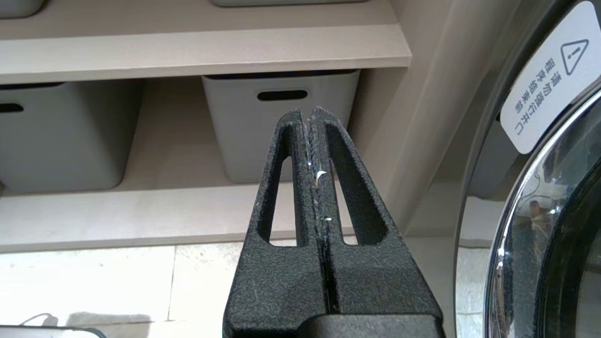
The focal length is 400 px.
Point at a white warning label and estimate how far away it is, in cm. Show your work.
Location: (555, 73)
Opposite edges: (505, 134), (600, 25)
Size in pixels = sqrt((600 - 505)^2 + (134 - 25)^2) = 145 px
Physical size: about 8.4 cm
Depth = focal length * physical size / size in pixels = 400 * 8.4 / 145 = 23.2 cm
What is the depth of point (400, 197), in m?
0.576
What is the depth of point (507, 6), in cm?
33.5
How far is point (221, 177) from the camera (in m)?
0.824
